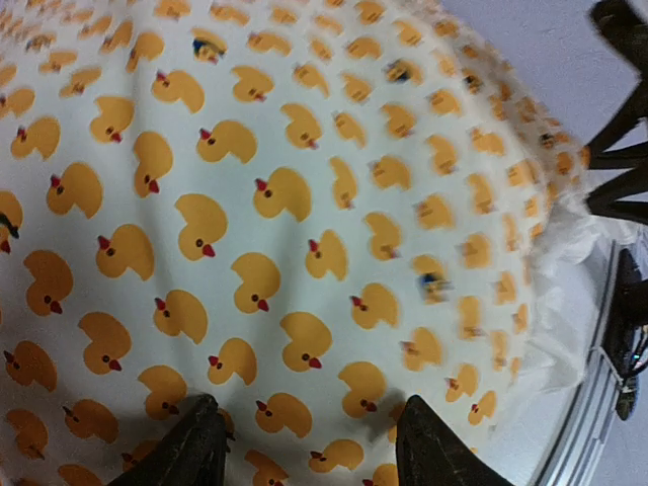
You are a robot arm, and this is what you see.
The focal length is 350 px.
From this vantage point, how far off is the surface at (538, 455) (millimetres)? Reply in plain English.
Relative to the camera, the surface at (538, 455) sits at a depth of 249 millimetres.

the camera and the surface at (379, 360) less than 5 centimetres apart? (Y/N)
N.

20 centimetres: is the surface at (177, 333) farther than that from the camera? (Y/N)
N.

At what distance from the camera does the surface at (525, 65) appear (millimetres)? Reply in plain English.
Looking through the camera, the surface at (525, 65) is about 418 millimetres away.

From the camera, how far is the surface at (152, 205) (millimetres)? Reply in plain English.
Along the camera's viewing axis, the surface at (152, 205) is 91 millimetres out.

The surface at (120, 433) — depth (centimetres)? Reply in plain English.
The surface at (120, 433) has a depth from the camera of 8 centimetres.

